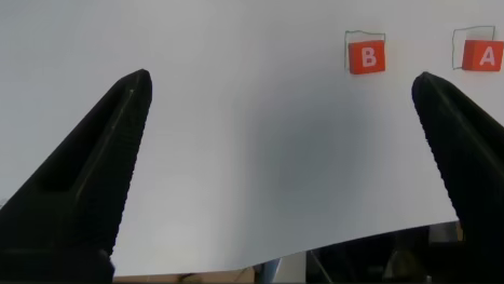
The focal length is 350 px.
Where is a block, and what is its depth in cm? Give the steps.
Location: (482, 52)
Endpoints: (482, 40), (482, 70)
Apparent span = 70 - 40 = 30 px
Actual span ~ 2.9 cm
Depth = focal length * actual span / apparent span = 350 * 2.9 / 30 = 33.8 cm
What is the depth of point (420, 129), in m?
0.352
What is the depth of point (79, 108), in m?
0.329
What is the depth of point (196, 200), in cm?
34.8
